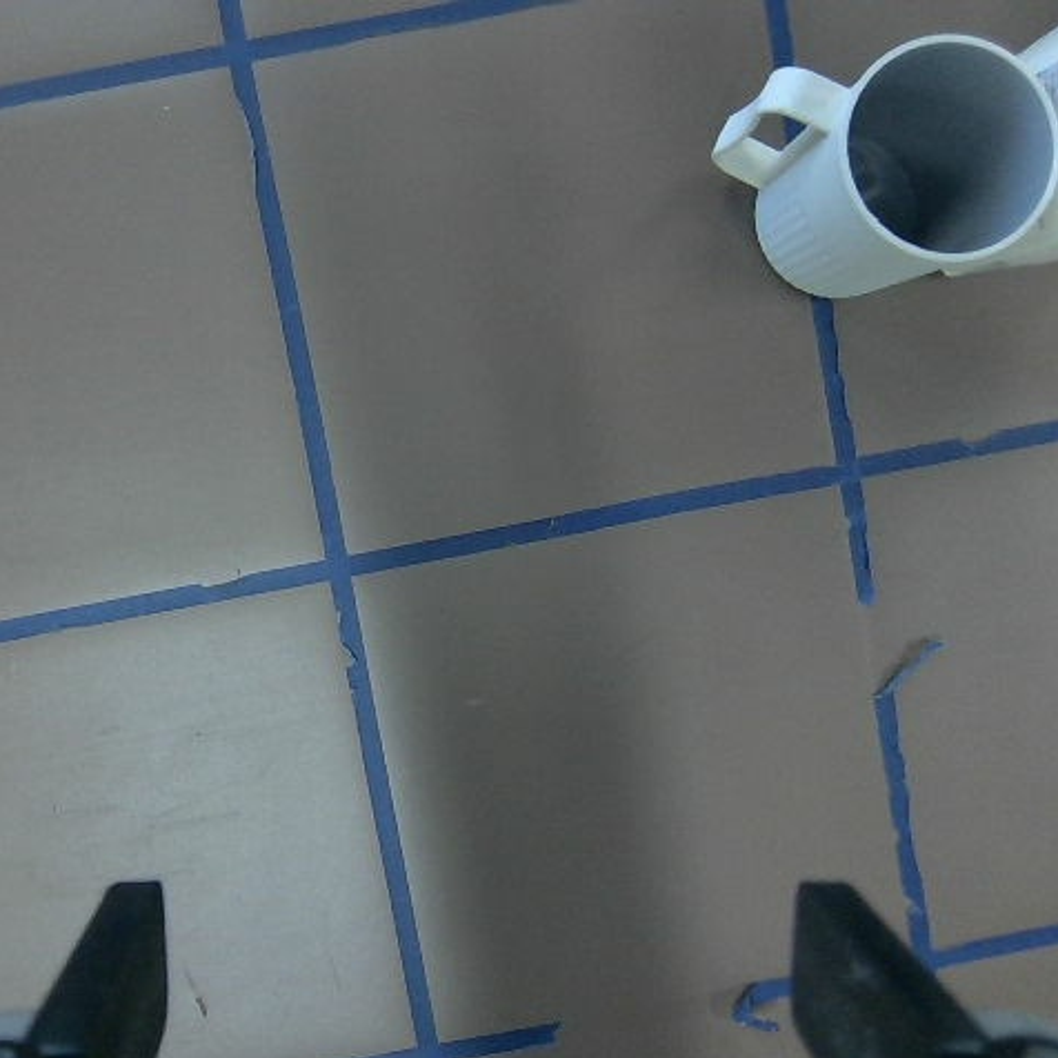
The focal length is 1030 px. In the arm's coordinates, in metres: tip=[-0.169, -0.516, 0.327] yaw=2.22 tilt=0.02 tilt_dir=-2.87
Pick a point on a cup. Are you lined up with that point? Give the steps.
Cup: pixel (916, 172)
Going straight down, the gripper lands at: (415, 599)
Gap right in the picture ≈ 0.224 m
Gap up in the picture ≈ 0.190 m
Picture right, in the arm's axes = (cos(yaw), sin(yaw)) = (cos(2.22), sin(2.22)) = (-0.605, 0.797)
Picture up, in the arm's axes = (-sin(yaw), cos(yaw)) = (-0.797, -0.605)
Move = gap right * picture right + gap up * picture up = 0.224 * (-0.605, 0.797) + 0.190 * (-0.797, -0.605) = (-0.287, 0.064) m
Target = tip + move = (-0.169, -0.516) + (-0.287, 0.064) = (-0.456, -0.452) m
Distance to move = sqrt((-0.287)^2 + 0.064^2) = 0.294 m
Lined up (within 0.02 m)? 0.294 >= 0.02, so no
